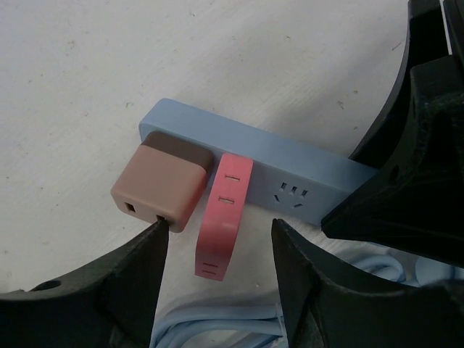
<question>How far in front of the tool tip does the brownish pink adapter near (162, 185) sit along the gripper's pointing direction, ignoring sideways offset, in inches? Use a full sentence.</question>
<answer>The brownish pink adapter near (162, 185) lies ahead of the gripper tips, along the gripper axis, by 0.5 in.</answer>
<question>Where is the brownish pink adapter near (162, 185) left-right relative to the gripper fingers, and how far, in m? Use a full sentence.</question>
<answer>The side offset from the fingertips to the brownish pink adapter near (162, 185) works out to 0.030 m left.</answer>
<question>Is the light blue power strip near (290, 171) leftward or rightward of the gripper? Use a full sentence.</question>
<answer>Relative to the gripper, the light blue power strip near (290, 171) is on the right.</answer>
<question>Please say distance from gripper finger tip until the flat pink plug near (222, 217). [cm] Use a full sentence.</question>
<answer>The gap between the jaw tips and the flat pink plug near (222, 217) is about 2.4 cm.</answer>
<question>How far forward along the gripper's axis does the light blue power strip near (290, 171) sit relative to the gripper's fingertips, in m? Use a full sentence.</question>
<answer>The approach depth from the fingertips to the light blue power strip near (290, 171) is about 0.025 m.</answer>
